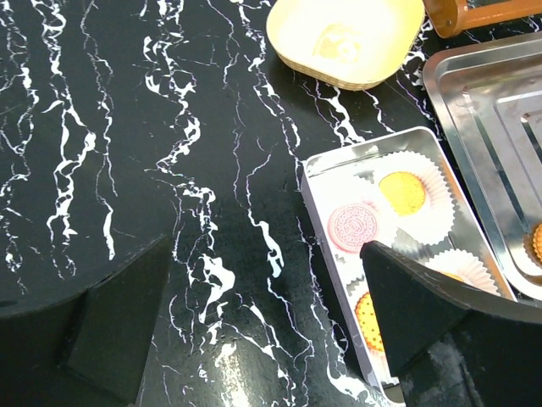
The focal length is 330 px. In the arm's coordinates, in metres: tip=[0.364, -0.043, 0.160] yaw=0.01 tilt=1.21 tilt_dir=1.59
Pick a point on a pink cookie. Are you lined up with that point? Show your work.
Pink cookie: pixel (356, 224)
Where the gripper would land if lowered straight down: (275, 285)
Gap right in the image ≈ 0.070 m
Gap up in the image ≈ 0.051 m
Image right, in the arm's axes = (cos(yaw), sin(yaw)) = (cos(0.01), sin(0.01)) = (1.000, 0.010)
Image up, in the arm's axes = (-sin(yaw), cos(yaw)) = (-0.010, 1.000)
Move = gap right · image right + gap up · image up = 0.070 · (1.000, 0.010) + 0.051 · (-0.010, 1.000) = (0.069, 0.052) m
Goal = tip + move = (0.364, -0.043) + (0.069, 0.052) = (0.433, 0.009) m
Distance to move = √(0.069² + 0.052²) = 0.086 m
Lined up (within 0.02 m)? 0.086 ≥ 0.02, so no
